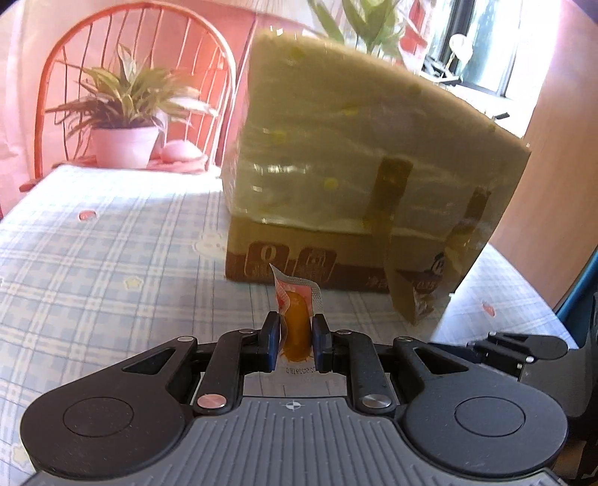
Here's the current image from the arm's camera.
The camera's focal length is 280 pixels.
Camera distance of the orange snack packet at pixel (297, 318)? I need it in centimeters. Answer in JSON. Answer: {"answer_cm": 13.6}
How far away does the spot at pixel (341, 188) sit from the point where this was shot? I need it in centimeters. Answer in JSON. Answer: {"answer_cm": 20.7}
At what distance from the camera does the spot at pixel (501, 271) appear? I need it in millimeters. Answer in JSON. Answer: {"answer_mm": 433}
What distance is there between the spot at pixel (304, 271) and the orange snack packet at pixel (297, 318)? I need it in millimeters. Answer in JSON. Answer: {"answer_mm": 125}
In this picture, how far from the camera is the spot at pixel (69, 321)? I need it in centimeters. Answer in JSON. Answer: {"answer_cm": 17.1}
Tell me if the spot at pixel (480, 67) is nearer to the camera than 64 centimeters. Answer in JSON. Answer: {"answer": false}
